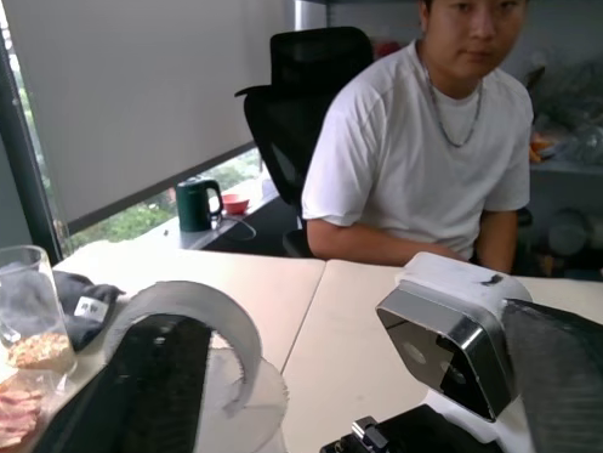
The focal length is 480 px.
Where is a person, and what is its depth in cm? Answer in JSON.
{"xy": [433, 145], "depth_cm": 89.1}
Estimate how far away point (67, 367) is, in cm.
45.7
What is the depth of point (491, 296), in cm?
13.4
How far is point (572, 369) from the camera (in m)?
0.077
